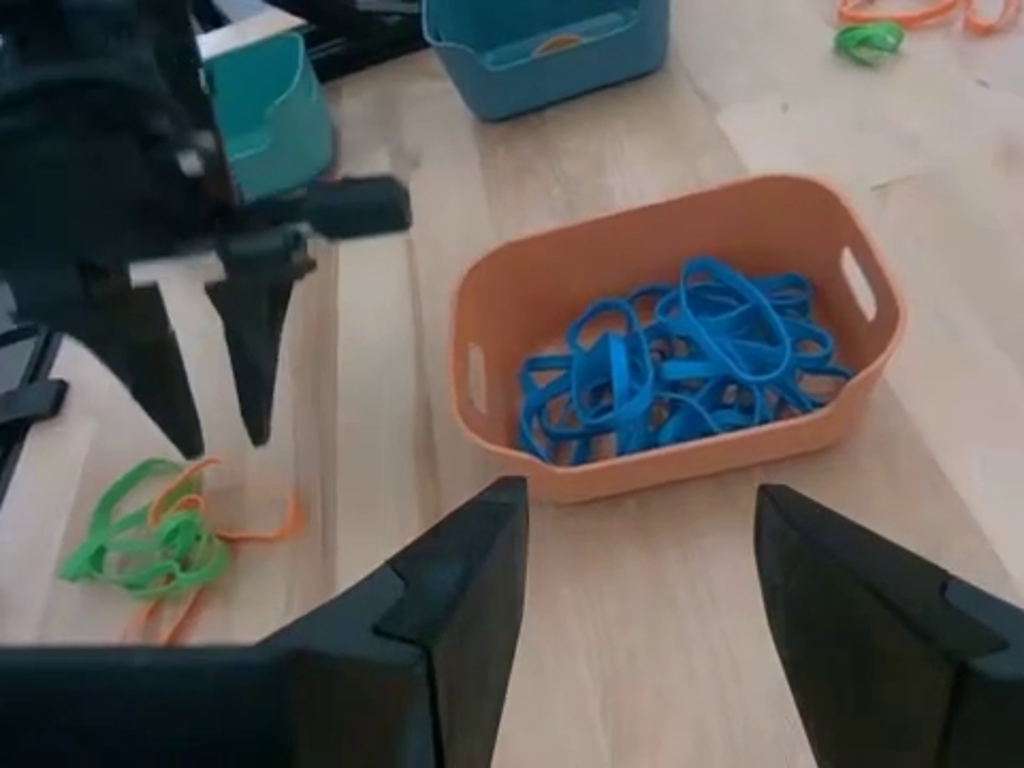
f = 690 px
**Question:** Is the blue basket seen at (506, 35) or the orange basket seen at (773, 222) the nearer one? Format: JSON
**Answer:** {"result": "orange basket"}

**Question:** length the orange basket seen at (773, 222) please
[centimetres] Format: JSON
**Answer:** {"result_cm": 15.5}

